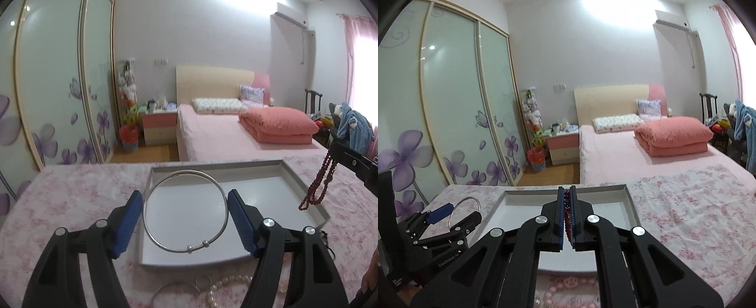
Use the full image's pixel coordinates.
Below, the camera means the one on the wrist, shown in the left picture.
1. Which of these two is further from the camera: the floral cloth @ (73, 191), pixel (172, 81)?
pixel (172, 81)
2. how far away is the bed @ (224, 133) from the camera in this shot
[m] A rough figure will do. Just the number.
1.3
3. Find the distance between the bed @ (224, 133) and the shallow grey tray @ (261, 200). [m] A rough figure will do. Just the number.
1.1
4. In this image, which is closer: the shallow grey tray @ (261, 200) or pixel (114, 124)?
shallow grey tray @ (261, 200)
